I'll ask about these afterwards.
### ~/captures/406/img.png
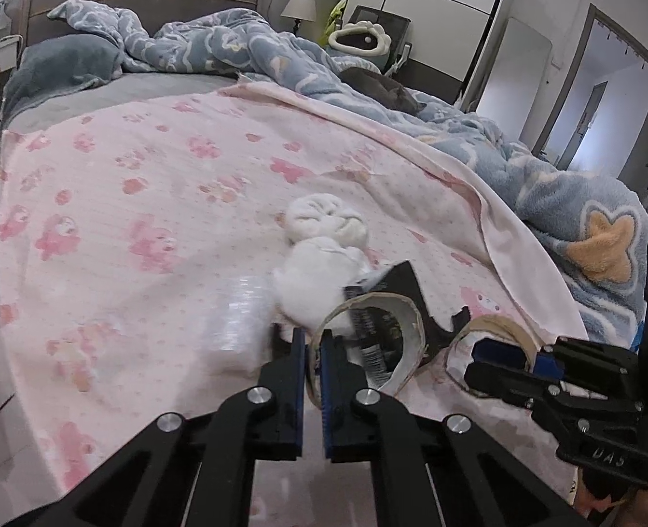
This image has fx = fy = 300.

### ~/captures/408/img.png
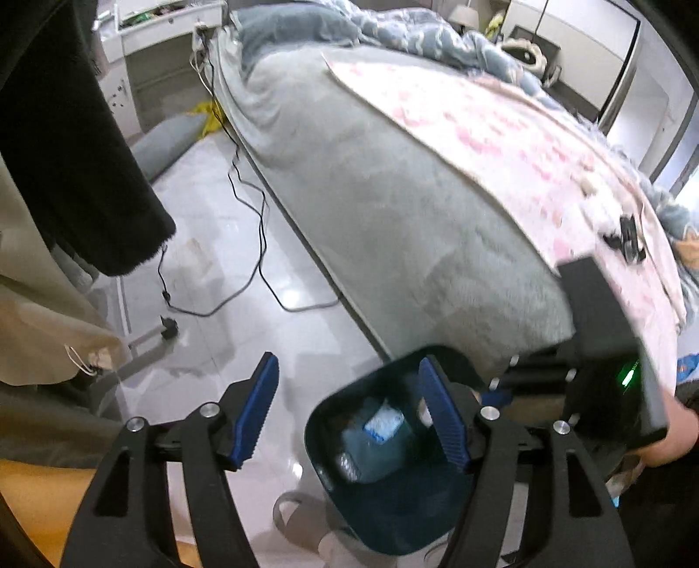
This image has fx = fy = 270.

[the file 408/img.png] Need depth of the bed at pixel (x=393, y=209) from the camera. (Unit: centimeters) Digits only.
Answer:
32.2
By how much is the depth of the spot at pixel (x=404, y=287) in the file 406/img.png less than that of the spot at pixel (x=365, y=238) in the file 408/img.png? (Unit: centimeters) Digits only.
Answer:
19.7
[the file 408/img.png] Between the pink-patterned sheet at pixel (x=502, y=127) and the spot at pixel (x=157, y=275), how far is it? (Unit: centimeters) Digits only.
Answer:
86.5
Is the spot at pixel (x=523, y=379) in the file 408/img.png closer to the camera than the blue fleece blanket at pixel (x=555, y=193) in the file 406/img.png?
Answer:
yes
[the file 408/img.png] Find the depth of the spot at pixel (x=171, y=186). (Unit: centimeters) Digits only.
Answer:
78.1
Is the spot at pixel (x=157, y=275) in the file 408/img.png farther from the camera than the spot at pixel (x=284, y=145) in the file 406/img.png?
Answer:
yes
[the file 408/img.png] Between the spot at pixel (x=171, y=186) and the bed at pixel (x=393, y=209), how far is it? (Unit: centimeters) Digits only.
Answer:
88.9
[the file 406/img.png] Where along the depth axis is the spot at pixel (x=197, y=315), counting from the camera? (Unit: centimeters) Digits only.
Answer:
17.8
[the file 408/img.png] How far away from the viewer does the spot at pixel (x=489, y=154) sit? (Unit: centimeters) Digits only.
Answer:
27.3
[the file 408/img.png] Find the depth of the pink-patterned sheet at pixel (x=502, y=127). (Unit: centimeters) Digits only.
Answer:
34.5
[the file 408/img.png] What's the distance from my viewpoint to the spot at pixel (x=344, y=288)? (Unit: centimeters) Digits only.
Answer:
52.9
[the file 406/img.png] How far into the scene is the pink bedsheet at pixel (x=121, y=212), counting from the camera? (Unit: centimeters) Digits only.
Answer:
22.3
